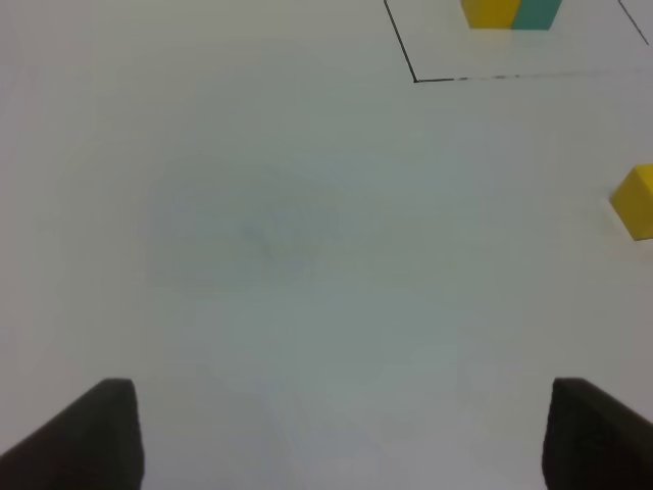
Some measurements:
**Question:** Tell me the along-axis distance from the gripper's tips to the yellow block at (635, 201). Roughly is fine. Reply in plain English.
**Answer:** Looking down the gripper's axis, the fingertips are behind the yellow block at (635, 201) by 31 centimeters.

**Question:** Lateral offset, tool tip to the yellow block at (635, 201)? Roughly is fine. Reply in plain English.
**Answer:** To be in line with the yellow block at (635, 201), the fingertips should slide 21 centimeters to the right.

